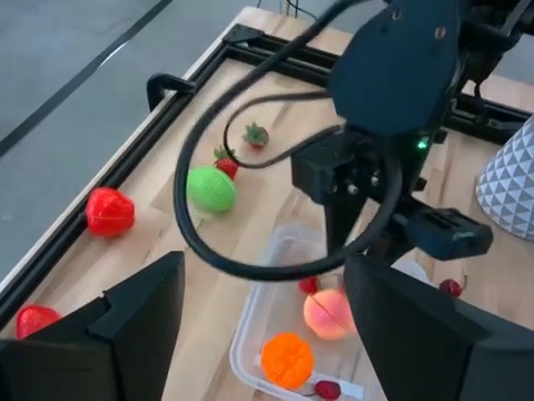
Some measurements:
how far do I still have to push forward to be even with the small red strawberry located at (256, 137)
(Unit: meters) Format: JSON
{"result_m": 0.444}
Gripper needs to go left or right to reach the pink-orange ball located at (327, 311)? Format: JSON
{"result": "right"}
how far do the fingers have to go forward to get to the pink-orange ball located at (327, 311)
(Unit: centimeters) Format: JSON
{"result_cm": 21.3}
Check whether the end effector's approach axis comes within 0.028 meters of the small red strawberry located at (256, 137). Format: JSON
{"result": false}
